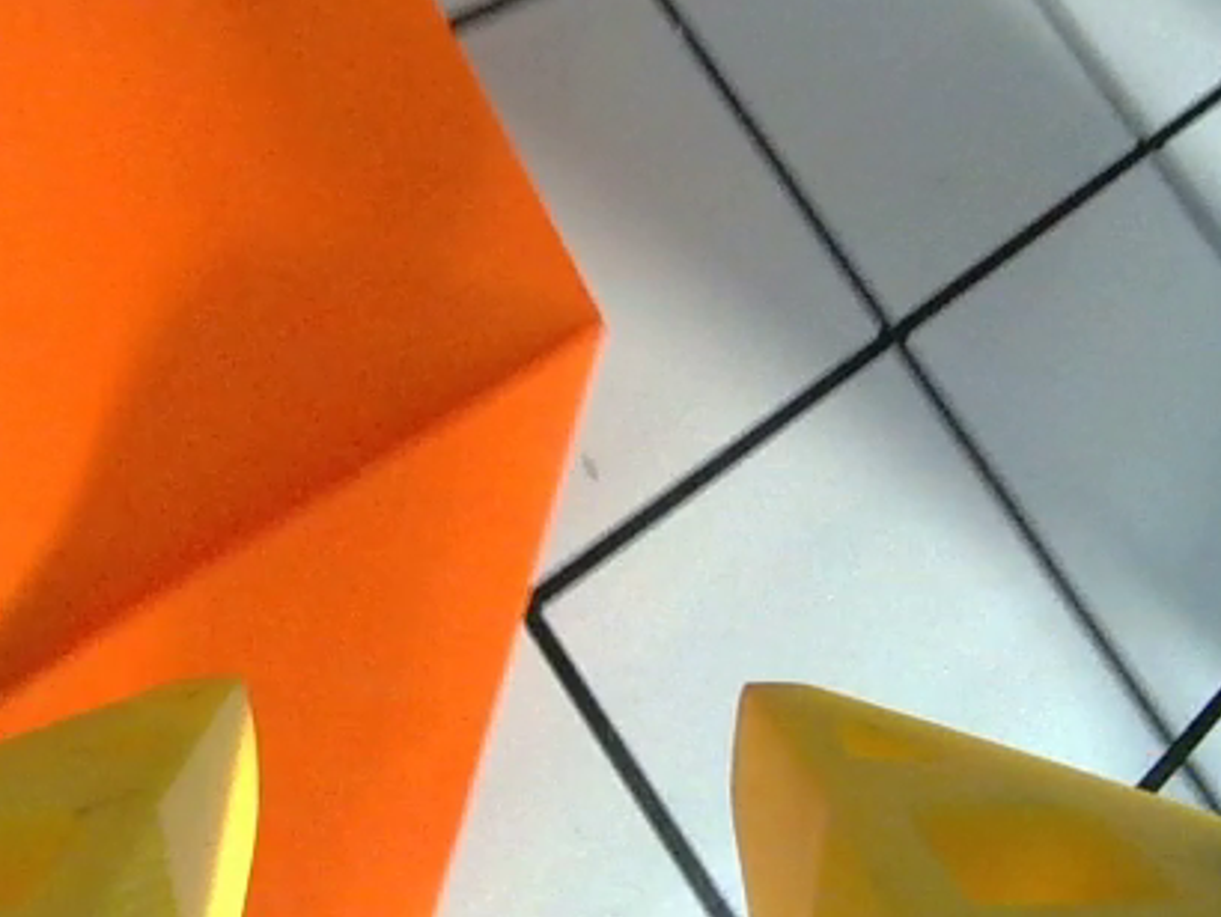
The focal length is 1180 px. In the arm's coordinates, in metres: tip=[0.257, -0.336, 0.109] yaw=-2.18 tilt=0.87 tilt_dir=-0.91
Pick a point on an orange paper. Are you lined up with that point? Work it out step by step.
Orange paper: pixel (126, 227)
Where the gripper would land if lowered straight down: (312, 741)
Error right in the image ≈ -0.032 m
Error up in the image ≈ 0.061 m
Image right, in the arm's axes = (cos(yaw), sin(yaw)) = (cos(-2.18), sin(-2.18)) = (-0.572, -0.820)
Image up, in the arm's axes = (-sin(yaw), cos(yaw)) = (0.820, -0.572)
Move = error right × image right + error up × image up = -0.032 × (-0.572, -0.820) + 0.061 × (0.820, -0.572) = (0.068, -0.009) m
Goal = tip + move = (0.257, -0.336) + (0.068, -0.009) = (0.325, -0.345) m
Distance to move = √(0.068² + (-0.009)²) = 0.069 m
Lined up (within 0.02 m)? 0.069 ≥ 0.02, so no
